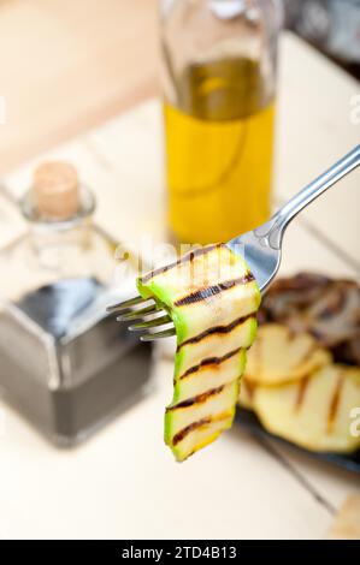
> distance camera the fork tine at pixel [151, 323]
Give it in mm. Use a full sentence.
The fork tine at pixel [151, 323] appears at a camera distance of 677 millimetres.
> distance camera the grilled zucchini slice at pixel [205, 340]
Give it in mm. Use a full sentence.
The grilled zucchini slice at pixel [205, 340] appears at a camera distance of 651 millimetres.
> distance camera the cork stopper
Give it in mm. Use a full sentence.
The cork stopper appears at a camera distance of 827 millimetres.
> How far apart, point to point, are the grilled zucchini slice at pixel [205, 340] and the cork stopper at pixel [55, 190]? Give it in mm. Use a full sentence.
The straight-line distance between the grilled zucchini slice at pixel [205, 340] and the cork stopper at pixel [55, 190] is 203 millimetres.
